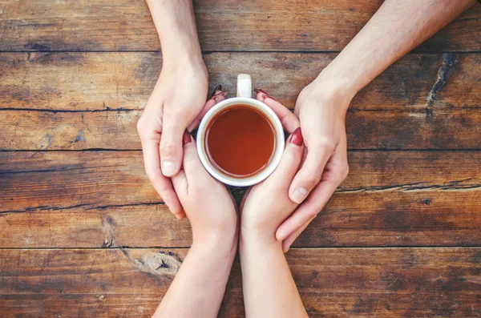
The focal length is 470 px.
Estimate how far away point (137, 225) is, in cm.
52.2
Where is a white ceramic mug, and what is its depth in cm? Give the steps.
Pixel: (260, 108)
Edges: (238, 186), (245, 74)
Apparent size = sqrt((245 - 238)**2 + (186 - 74)**2) = 112 px
True size ~ 10.9 cm
Depth = focal length * true size / apparent size = 470 * 10.9 / 112 = 45.7 cm
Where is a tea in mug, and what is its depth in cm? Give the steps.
Pixel: (240, 141)
Edges: (236, 177), (244, 105)
Apparent size = sqrt((244 - 236)**2 + (177 - 105)**2) = 72 px
True size ~ 7.5 cm
Depth = focal length * true size / apparent size = 470 * 7.5 / 72 = 49.0 cm
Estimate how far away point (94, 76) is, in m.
0.52
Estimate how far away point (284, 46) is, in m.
0.52
